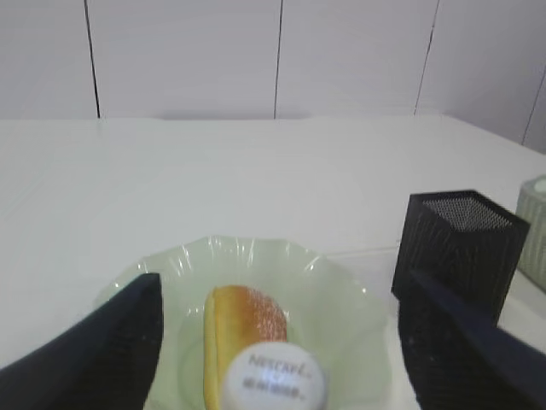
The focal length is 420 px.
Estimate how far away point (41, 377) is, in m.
0.070
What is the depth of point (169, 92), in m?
0.962
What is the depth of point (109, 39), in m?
0.879
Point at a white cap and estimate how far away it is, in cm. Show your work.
Position in the image: (274, 376)
Edge pixels: (225, 375), (323, 375)
Apparent span = 323 - 225 = 98 px
True span ≈ 2.9 cm
Depth = focal length · true span / apparent span = 420 · 2.9 / 98 = 12.4 cm
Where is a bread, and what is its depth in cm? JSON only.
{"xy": [243, 318], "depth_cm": 30.1}
